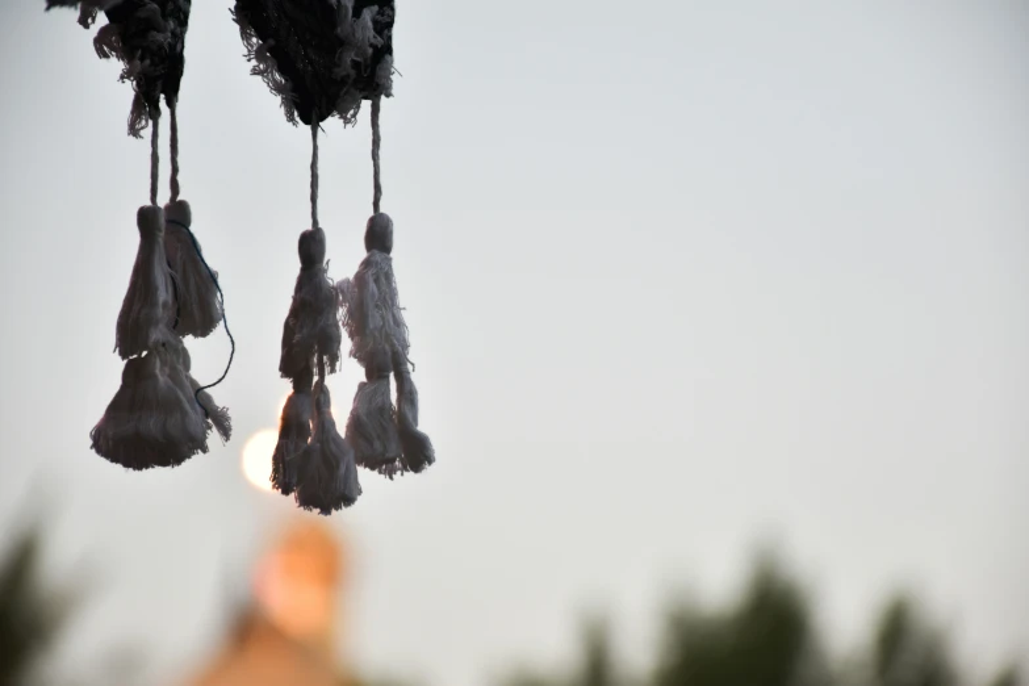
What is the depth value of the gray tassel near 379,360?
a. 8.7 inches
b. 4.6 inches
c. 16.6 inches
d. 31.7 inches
d
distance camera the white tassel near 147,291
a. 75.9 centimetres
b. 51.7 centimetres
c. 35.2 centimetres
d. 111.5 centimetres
a
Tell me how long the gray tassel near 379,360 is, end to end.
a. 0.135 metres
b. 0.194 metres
a
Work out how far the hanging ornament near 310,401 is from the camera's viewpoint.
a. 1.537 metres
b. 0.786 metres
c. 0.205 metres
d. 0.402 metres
b
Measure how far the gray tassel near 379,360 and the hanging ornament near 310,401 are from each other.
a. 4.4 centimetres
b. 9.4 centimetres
a
